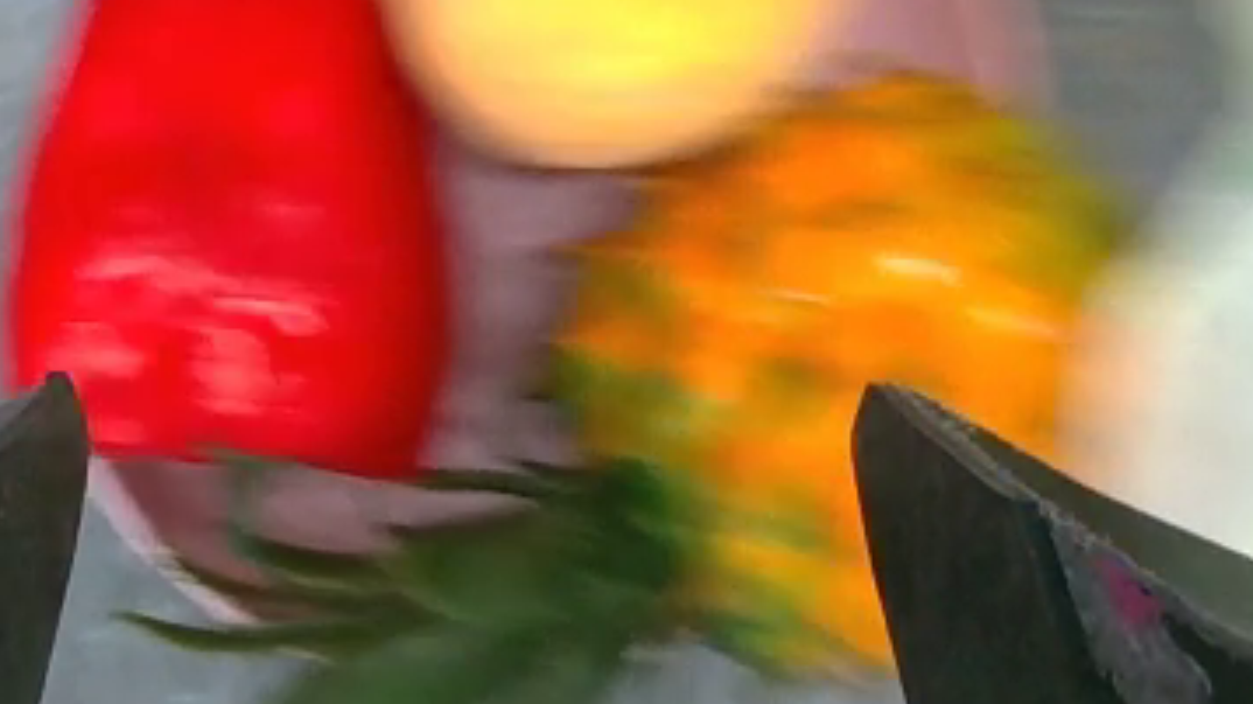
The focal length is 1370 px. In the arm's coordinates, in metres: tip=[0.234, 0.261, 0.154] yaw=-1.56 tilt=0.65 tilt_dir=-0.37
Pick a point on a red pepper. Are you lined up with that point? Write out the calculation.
Red pepper: at (232, 239)
Spot straight below the gripper: (357, 263)
Error right in the picture ≈ -0.018 m
Error up in the picture ≈ 0.004 m
Picture right, in the arm's axes = (cos(yaw), sin(yaw)) = (cos(-1.56), sin(-1.56)) = (0.011, -1.000)
Picture up, in the arm's axes = (-sin(yaw), cos(yaw)) = (1.000, 0.011)
Move = error right × picture right + error up × picture up = -0.018 × (0.011, -1.000) + 0.004 × (1.000, 0.011) = (0.004, 0.018) m
Goal = tip + move = (0.234, 0.261) + (0.004, 0.018) = (0.238, 0.279) m
Length of the move = √(0.004² + 0.018²) = 0.018 m
Lined up (within 0.02 m)? 0.018 < 0.02, so yes
